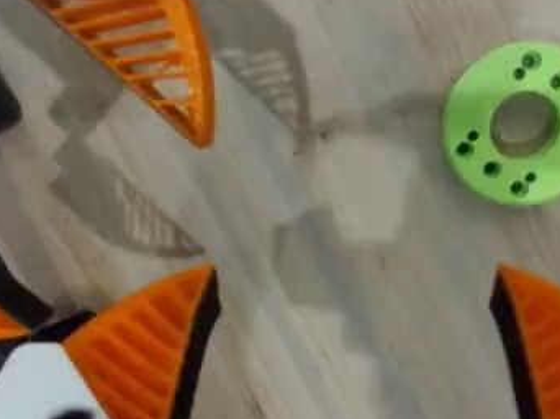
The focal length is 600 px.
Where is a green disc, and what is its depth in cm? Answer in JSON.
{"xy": [531, 71], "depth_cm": 32.2}
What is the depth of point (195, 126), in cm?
21.1
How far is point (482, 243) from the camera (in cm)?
36.8
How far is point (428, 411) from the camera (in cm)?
40.3
